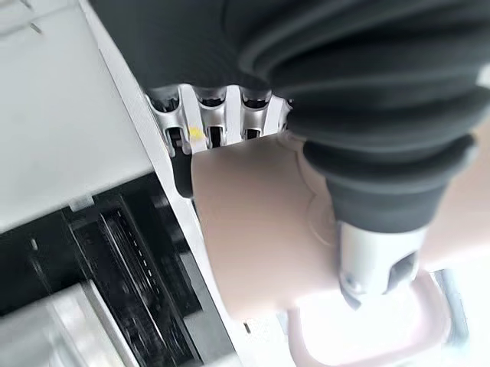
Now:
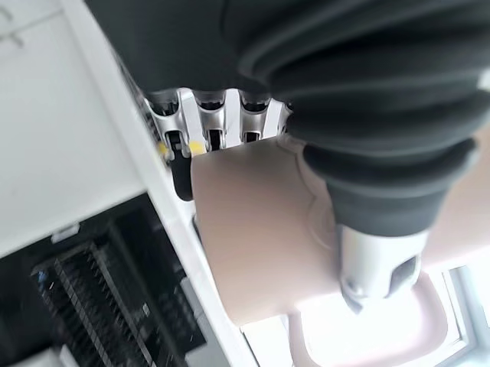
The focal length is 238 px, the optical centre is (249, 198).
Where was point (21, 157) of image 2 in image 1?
[39, 137]
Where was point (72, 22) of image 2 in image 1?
[87, 14]
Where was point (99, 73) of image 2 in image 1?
[111, 63]
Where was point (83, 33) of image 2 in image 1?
[97, 25]
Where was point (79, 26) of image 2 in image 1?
[93, 18]
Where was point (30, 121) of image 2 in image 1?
[48, 104]
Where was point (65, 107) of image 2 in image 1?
[80, 92]
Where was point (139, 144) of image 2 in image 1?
[147, 128]
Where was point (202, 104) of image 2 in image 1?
on the gripper
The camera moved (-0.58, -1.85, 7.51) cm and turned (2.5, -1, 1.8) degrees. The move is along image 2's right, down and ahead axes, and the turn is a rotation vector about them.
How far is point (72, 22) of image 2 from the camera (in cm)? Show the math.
Same point in image 1: (87, 14)
Lens distortion: small
Corrected for the turn = (87, 14) rotated by (-2.5, 1, -1.8) degrees = (93, 37)
Disparity in x = 93 - 72 = 21 px
Pixels from centre = 93 - 249 = -156 px
Depth = (focal length * move right - pixels from centre * move ahead) / disparity = (238 * (-0.58) - (-156) * 7.51) / 21 = (-138.04 - (-1171.56)) / 21 = 1033.52 / 21 = 49.2 cm
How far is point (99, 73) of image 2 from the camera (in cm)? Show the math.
Same point in image 1: (111, 63)
Lens distortion: small
Corrected for the turn = (111, 63) rotated by (-2.5, 1, -1.8) degrees = (116, 82)
Disparity in x = 116 - 99 = 17 px
Pixels from centre = 116 - 249 = -133 px
Depth = (focal length * move right - pixels from centre * move ahead) / disparity = (238 * (-0.58) - (-133) * 7.51) / 17 = (-138.04 - (-998.83)) / 17 = 860.79 / 17 = 50.6 cm
